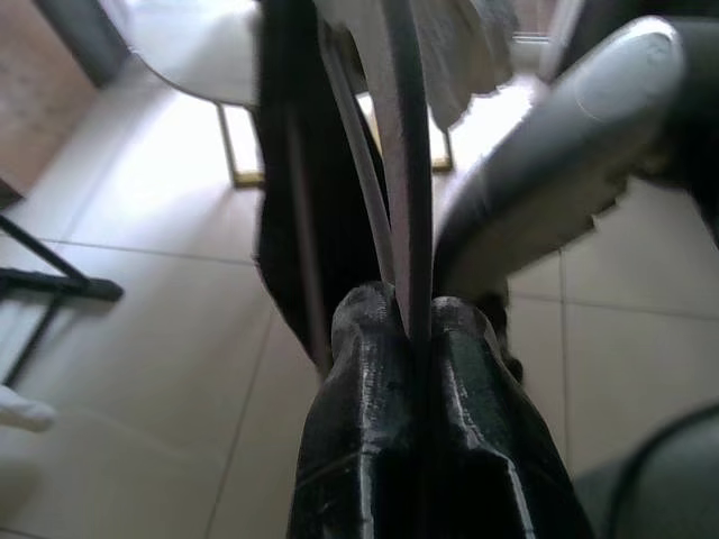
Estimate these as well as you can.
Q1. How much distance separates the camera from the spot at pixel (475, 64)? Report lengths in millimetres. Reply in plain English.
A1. Seen from the camera, the spot at pixel (475, 64) lies at a depth of 573 mm.

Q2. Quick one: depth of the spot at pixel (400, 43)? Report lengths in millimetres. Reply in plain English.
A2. From the lens, the spot at pixel (400, 43) is about 65 mm away.

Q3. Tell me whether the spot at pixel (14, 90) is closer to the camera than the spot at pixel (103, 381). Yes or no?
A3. no

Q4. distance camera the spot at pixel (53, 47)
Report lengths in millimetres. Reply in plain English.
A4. In camera coordinates, the spot at pixel (53, 47) has a depth of 1081 mm.

